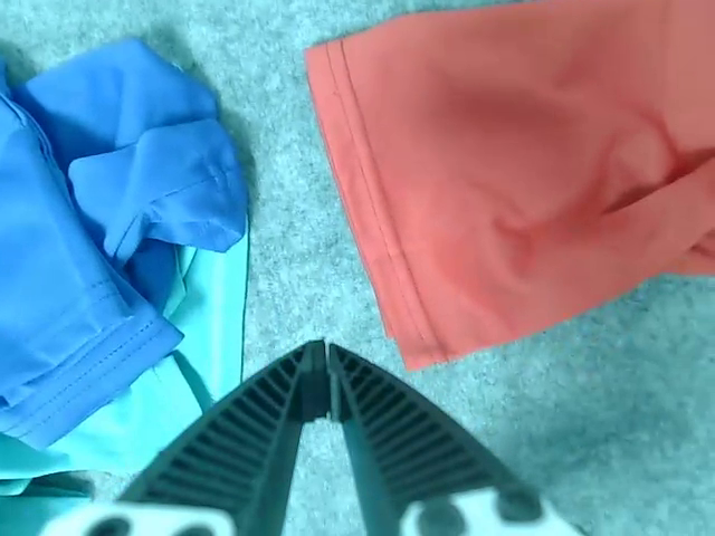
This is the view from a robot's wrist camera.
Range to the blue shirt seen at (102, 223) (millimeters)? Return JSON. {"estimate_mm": 169}
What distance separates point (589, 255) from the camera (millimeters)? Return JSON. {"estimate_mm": 194}
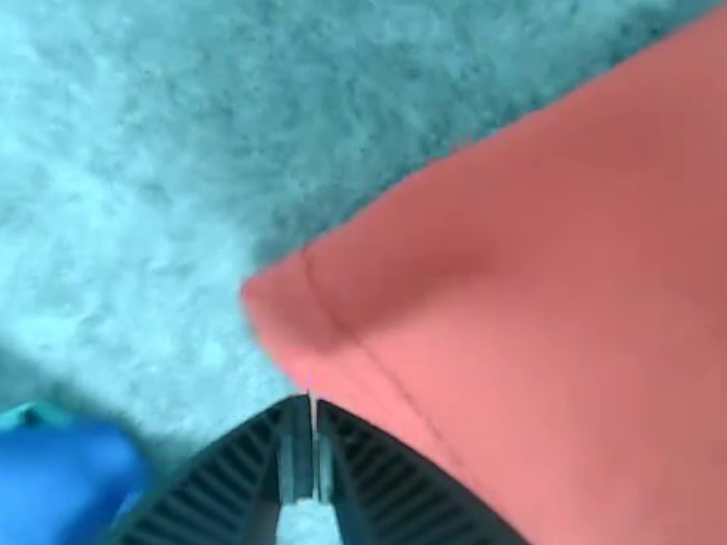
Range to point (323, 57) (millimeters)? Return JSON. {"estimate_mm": 148}
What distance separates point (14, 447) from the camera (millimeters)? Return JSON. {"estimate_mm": 145}
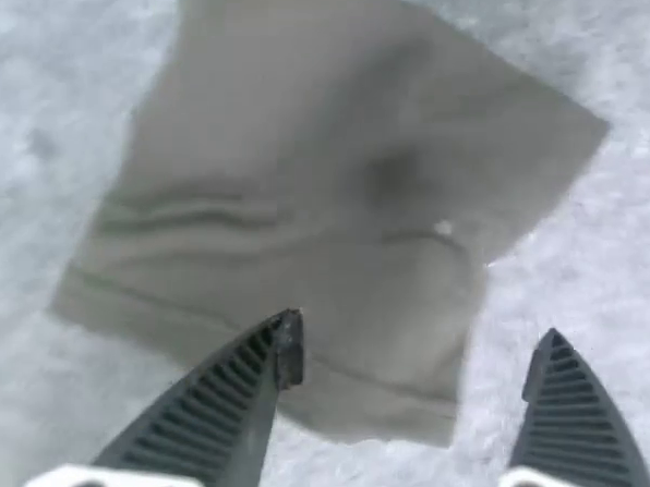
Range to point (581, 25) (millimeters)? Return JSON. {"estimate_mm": 214}
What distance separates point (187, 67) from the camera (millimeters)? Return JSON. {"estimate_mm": 197}
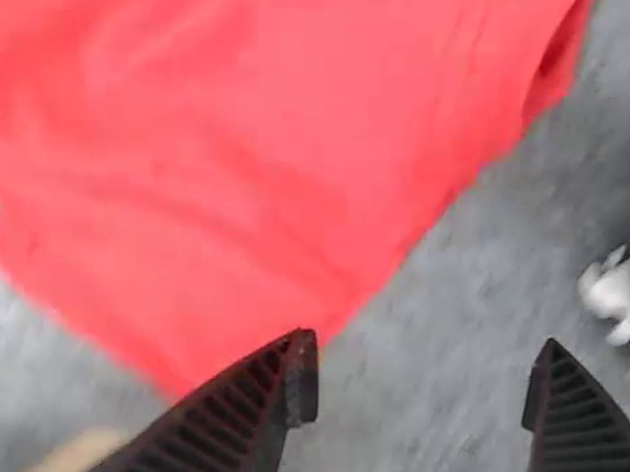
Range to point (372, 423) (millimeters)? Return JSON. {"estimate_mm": 235}
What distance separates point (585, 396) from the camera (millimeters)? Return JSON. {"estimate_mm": 107}
